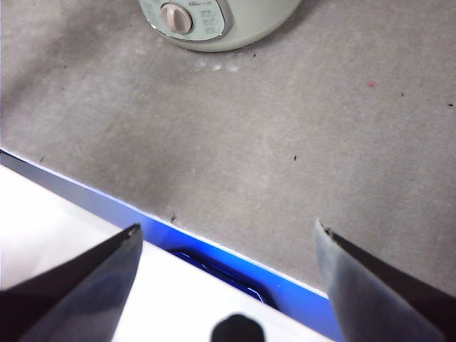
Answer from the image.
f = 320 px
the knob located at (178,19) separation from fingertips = 32cm
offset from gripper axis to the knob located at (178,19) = 6cm to the left, 10cm up
